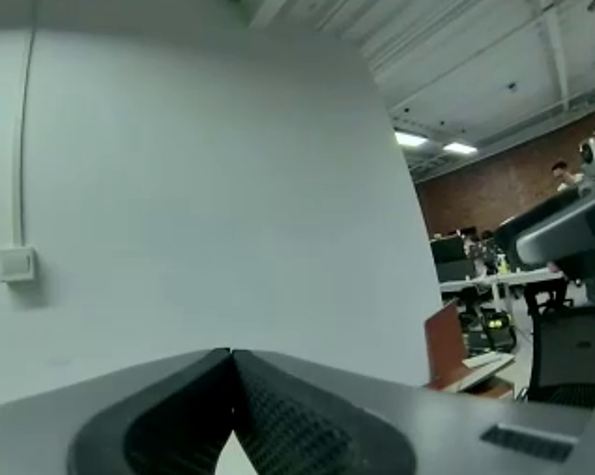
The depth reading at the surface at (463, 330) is three hundred forty-eight centimetres.
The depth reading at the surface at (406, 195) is one hundred eighty centimetres.
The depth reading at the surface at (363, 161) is one hundred fifty-eight centimetres.
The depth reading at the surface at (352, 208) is one hundred forty-two centimetres.
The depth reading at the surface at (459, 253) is three hundred fifty-eight centimetres.
